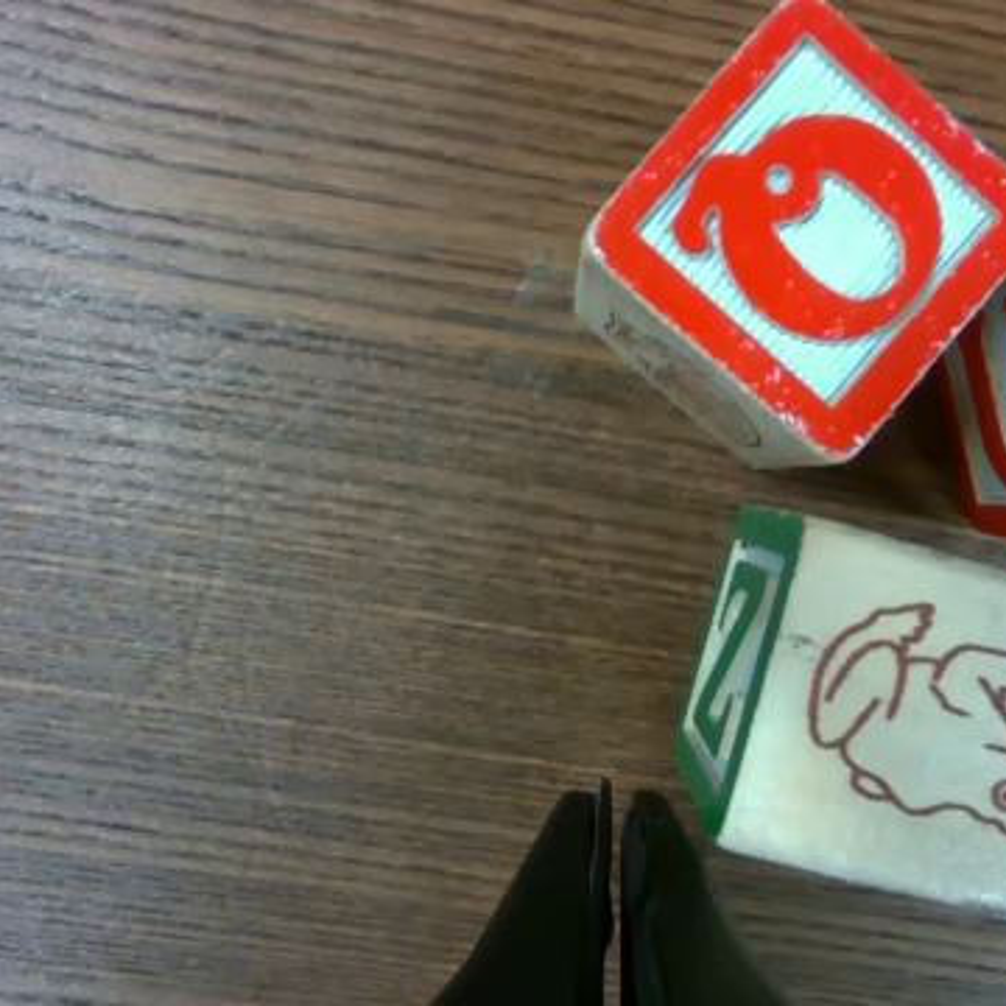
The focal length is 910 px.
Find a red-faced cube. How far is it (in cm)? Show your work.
Position in the image: (820, 224)
Endpoints: (668, 131), (934, 362)
Apparent size = √((934 − 668)² + (362 − 131)²) = 352 px
Real size ≈ 3.0 cm
Distance from the camera = focal length × real size ÷ apparent size = 910 × 3.0 ÷ 352 = 7.8 cm
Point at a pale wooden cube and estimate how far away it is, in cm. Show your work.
Position in the image: (906, 672)
Endpoints: (846, 880), (937, 554)
Apparent size = √((937 − 846)² + (880 − 554)²) = 338 px
Real size ≈ 2.9 cm
Distance from the camera = focal length × real size ÷ apparent size = 910 × 2.9 ÷ 338 = 7.8 cm
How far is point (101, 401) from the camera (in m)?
0.102
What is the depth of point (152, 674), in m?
0.104
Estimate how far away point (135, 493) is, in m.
0.103
